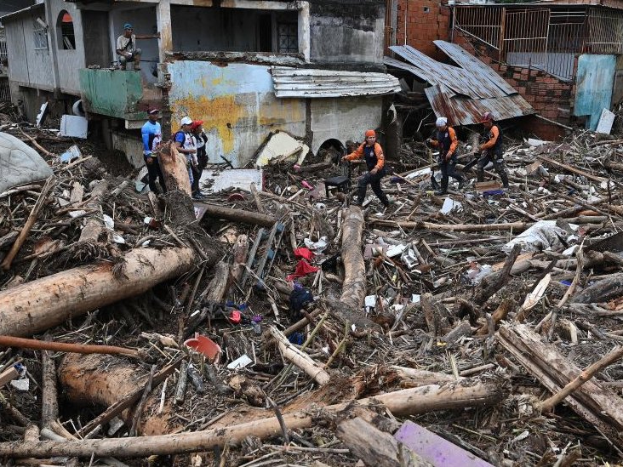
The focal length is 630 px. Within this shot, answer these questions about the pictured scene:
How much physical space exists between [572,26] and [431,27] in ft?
14.8

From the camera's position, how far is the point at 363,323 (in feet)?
22.3

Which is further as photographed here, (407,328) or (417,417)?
(407,328)

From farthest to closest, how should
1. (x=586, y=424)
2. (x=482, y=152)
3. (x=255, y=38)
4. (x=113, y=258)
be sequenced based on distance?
(x=255, y=38) > (x=482, y=152) > (x=113, y=258) > (x=586, y=424)

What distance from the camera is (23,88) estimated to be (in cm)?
2415

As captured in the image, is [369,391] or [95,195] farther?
[95,195]

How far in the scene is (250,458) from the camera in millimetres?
4278

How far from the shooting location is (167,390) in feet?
18.0

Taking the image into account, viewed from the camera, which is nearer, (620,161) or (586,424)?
(586,424)

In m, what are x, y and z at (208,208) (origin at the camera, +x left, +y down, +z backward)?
(1.62, -0.39, -9.89)

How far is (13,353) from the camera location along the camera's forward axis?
623cm

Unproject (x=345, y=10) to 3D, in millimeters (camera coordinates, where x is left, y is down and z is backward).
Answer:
(-918, -6082, -17069)

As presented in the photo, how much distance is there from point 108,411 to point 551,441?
138 inches

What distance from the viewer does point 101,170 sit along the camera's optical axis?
37.0ft

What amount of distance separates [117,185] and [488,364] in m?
7.47

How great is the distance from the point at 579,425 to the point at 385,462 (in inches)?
69.9

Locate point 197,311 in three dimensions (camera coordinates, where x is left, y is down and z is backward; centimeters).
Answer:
(132, 90, -722)

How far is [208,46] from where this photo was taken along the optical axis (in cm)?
1780

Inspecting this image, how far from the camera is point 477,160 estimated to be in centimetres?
1443

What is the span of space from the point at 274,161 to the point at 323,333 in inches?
386

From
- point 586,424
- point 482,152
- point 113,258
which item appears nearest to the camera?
point 586,424

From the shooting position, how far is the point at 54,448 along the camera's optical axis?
4603 millimetres

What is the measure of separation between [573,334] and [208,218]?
19.2 ft
